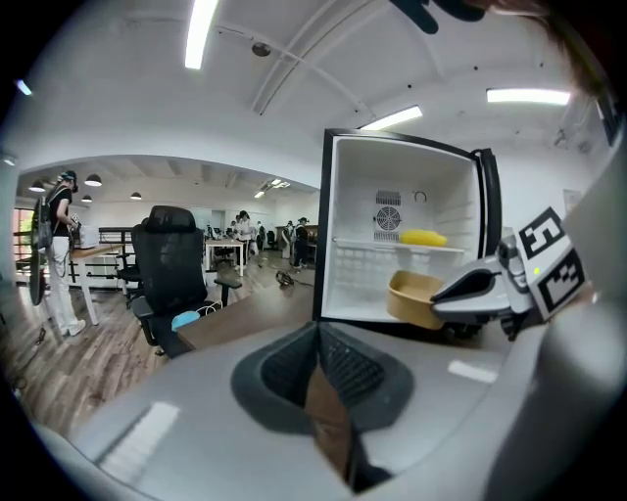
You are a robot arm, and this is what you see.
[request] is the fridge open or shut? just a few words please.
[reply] it's open
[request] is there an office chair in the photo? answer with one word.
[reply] yes
[request] The surface at (x=395, y=129) — depth, in feet? Round it.
[reply] 8 feet
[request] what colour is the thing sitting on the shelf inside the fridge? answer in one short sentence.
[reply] it's yellow.
[request] What's the z-distance of the surface at (x=199, y=192) from the camera, in feet? Round it.
[reply] 12 feet
